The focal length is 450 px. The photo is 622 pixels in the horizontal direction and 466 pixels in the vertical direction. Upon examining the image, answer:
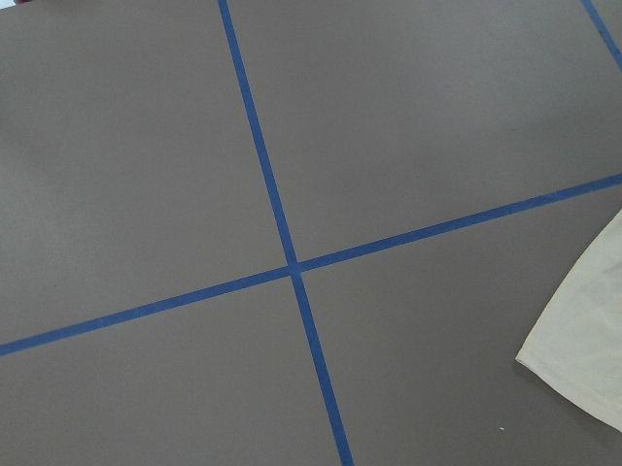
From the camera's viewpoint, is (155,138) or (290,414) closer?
(290,414)

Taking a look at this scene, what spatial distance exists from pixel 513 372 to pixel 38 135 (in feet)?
1.787

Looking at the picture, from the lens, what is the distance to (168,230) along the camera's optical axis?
458 millimetres

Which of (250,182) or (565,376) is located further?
(250,182)

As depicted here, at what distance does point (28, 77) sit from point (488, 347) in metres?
0.578

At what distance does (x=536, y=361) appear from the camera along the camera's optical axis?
1.291 feet

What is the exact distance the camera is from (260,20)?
1.717 feet

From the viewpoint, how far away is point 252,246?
44.7 centimetres

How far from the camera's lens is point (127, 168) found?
0.482m

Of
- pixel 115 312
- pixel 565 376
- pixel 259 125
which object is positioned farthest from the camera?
pixel 259 125

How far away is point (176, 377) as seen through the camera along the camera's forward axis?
0.417 metres

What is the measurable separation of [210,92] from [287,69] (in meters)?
0.089

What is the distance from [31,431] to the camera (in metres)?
0.413

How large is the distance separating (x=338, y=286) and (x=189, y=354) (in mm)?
153

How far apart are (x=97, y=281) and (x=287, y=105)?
0.874ft

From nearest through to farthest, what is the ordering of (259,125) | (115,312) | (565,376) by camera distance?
1. (565,376)
2. (115,312)
3. (259,125)

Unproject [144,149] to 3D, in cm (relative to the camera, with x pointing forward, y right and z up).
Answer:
(48.7, -18.0, 9.3)

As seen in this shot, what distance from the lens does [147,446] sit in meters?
0.402

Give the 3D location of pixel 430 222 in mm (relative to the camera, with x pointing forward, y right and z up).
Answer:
(440, 115, 13)

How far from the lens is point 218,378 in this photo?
1.358ft

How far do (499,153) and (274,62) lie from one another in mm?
261

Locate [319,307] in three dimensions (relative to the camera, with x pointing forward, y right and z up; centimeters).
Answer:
(42.5, 0.7, -6.7)

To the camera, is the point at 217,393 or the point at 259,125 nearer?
the point at 217,393
